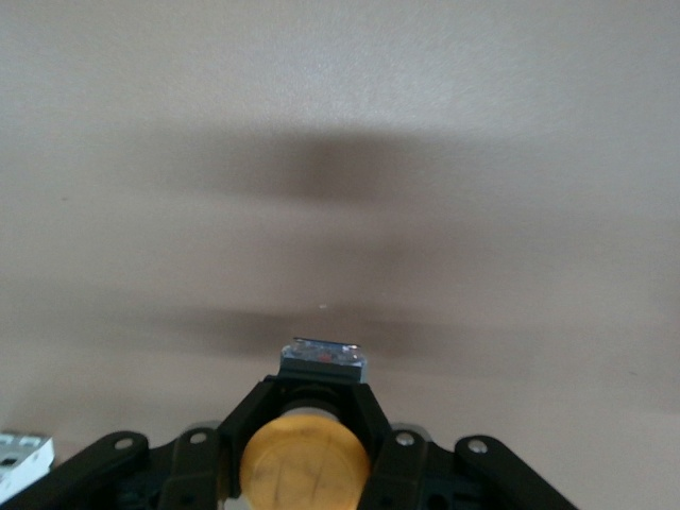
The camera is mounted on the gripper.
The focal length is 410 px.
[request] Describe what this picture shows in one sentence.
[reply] A black gripper with a round yellow-orange part at its centre and a clear, shiny piece at its tip is seen against a plain greyish-beige surface with soft shadows, with part of a white object at the lower left.
[request] Give me the range from the camera to the spot at [151, 379]. Measure in cm. Just the number.
[reply] 23.8
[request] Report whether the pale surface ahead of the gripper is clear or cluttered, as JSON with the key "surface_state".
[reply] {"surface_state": "clear"}
[request] does the yellow button at pixel [306, 463] exceed 20 centimetres in distance from the camera
Answer yes or no.
[reply] no
[request] What's the additional depth of the spot at [38, 168] compared with the spot at [384, 470]? Measure in cm. Just the number.
[reply] 11.0
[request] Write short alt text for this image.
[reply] Black robotic gripper with a round yellow-orange centre against a plain, shadowed surface.
